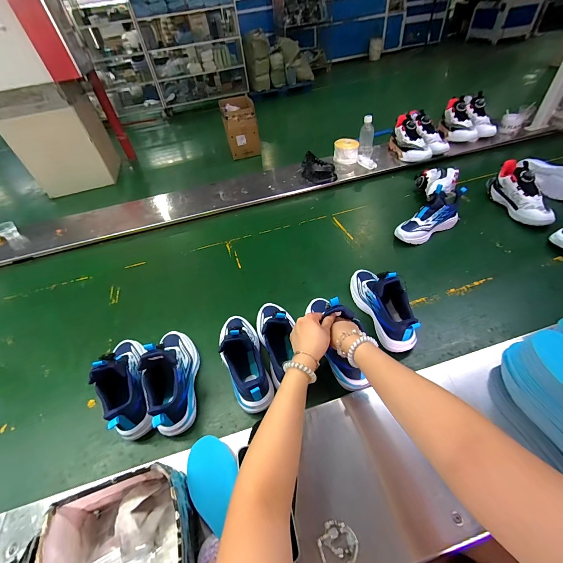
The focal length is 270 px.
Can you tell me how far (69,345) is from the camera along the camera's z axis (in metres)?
0.711

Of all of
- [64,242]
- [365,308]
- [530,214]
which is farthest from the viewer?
[64,242]

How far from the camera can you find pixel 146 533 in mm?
366

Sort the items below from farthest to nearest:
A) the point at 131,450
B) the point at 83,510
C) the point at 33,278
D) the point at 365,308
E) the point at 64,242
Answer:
1. the point at 64,242
2. the point at 33,278
3. the point at 365,308
4. the point at 131,450
5. the point at 83,510

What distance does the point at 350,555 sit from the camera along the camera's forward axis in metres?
0.379

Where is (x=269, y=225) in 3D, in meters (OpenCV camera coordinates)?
(-0.042, -0.201, 0.978)

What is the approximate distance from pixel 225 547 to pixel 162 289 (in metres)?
0.672

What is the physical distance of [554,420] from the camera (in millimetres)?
428

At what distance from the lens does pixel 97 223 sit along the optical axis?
1.047 m

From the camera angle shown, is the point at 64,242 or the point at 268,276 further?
the point at 64,242

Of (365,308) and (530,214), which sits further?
(530,214)

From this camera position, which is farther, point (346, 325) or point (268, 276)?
point (268, 276)

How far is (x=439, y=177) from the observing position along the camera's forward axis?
907 mm

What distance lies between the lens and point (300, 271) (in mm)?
822

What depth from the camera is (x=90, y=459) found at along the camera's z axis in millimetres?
523

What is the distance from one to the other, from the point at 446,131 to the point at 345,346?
1.185 m

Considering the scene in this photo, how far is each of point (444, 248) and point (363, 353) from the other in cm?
55.0

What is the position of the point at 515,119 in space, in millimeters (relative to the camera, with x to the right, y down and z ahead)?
(925, -641, 1082)

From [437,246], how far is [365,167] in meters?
0.476

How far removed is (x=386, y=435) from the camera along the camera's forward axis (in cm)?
57.3

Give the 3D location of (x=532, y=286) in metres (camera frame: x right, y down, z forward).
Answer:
(0.672, 0.013, 0.734)

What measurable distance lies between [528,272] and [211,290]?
2.893ft

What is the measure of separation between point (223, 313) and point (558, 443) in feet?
2.279
